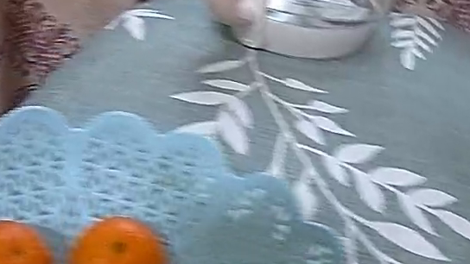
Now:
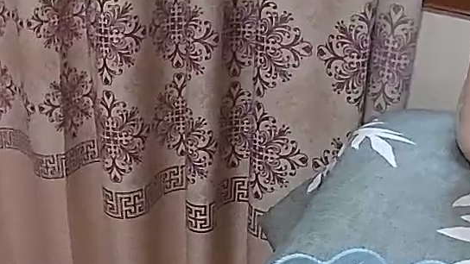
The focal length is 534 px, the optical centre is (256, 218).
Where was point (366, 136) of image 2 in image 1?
[125, 17]
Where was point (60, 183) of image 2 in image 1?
out of view
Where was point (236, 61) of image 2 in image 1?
out of view
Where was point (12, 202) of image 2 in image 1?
out of view
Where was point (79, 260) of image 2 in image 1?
out of view
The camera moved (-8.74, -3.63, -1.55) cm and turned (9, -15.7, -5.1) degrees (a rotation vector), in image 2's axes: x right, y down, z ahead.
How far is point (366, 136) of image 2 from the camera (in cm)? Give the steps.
Same point in image 1: (125, 17)
Lens distortion: too large to triangulate
Estimated depth: about 53.1 cm
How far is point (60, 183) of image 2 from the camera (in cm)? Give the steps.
Same point in image 1: out of view, so can't triangulate
Estimated depth: about 98.6 cm
